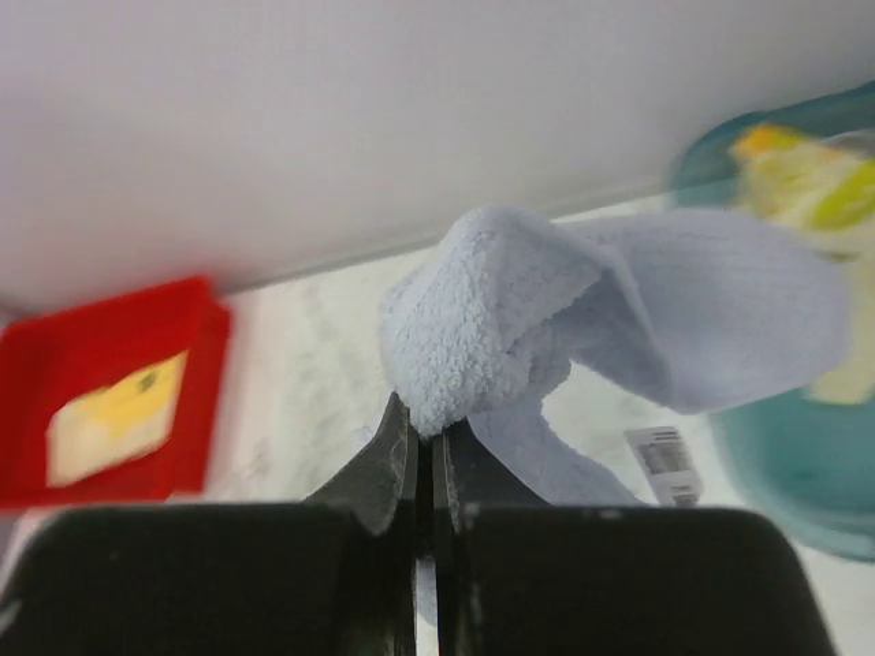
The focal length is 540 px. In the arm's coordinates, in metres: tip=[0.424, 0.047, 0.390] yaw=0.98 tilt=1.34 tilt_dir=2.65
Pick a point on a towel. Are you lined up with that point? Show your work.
Towel: at (706, 310)
Where the gripper would land if it went straight down: (611, 528)
Offset right in the picture ≈ 0.078 m
Offset up in the picture ≈ 0.031 m
Picture right, in the arm's axes = (cos(yaw), sin(yaw)) = (cos(0.98), sin(0.98)) = (0.557, 0.830)
Picture up, in the arm's axes = (-sin(yaw), cos(yaw)) = (-0.830, 0.557)
Move = offset right × picture right + offset up × picture up = 0.078 × (0.557, 0.830) + 0.031 × (-0.830, 0.557) = (0.018, 0.082) m
Target = tip + move = (0.424, 0.047) + (0.018, 0.082) = (0.442, 0.129) m
Length of the move = √(0.018² + 0.082²) = 0.084 m
Lined up (within 0.02 m)? 0.084 ≥ 0.02, so no
